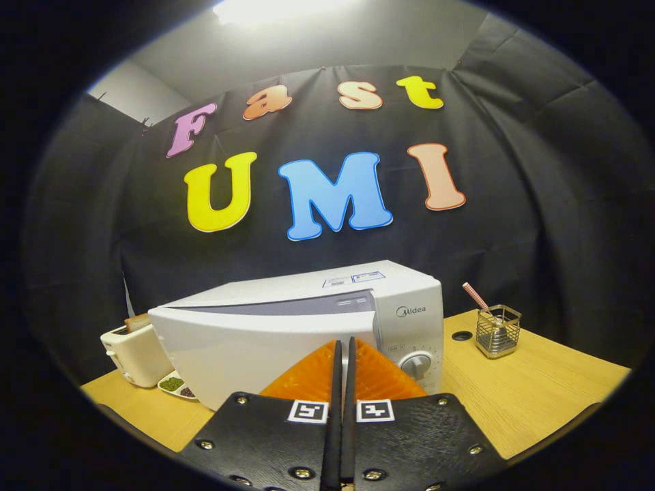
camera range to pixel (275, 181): 71.8 centimeters
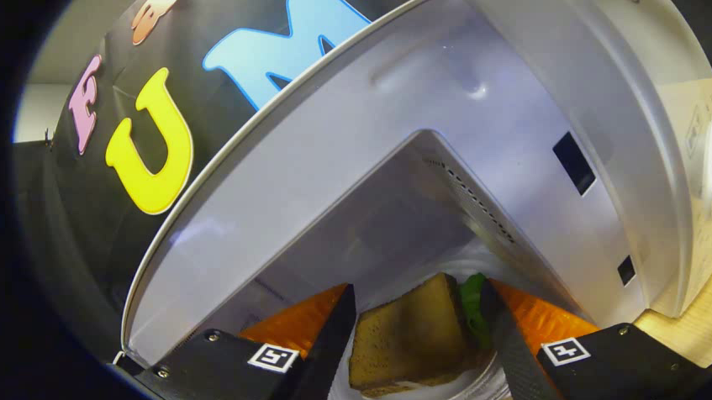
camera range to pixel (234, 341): 8.0 centimeters
